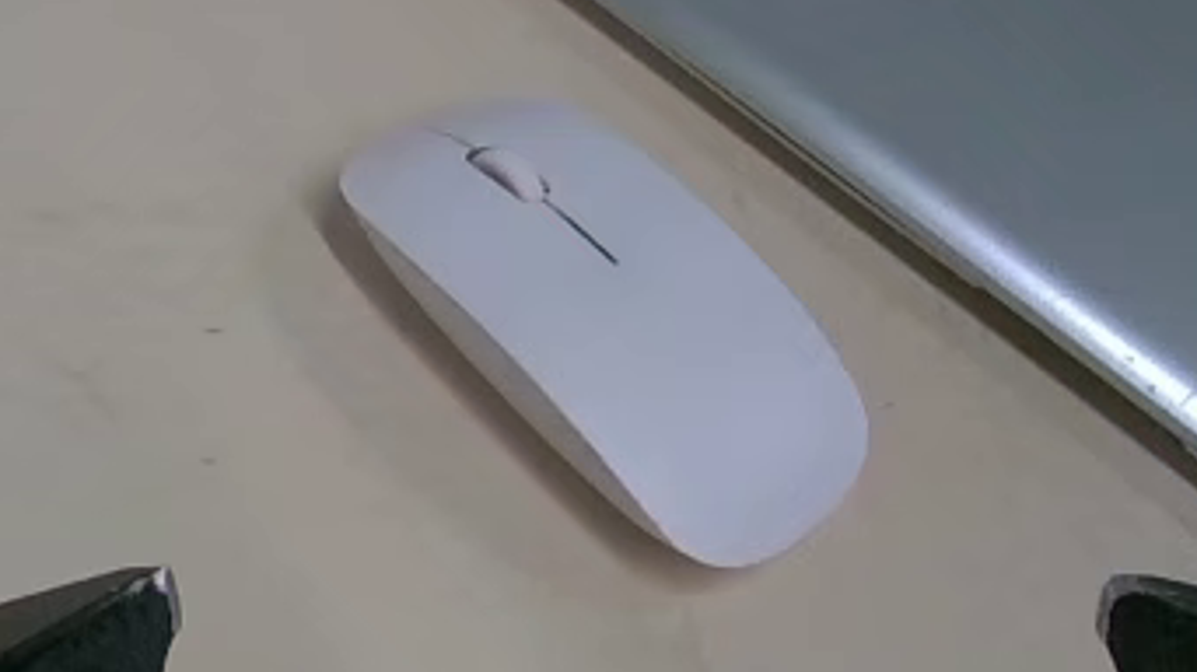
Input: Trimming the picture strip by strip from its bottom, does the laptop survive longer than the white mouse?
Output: yes
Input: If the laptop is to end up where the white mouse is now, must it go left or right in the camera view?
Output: left
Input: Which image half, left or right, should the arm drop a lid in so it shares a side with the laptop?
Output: right
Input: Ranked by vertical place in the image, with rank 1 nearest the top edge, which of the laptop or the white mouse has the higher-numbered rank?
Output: the white mouse
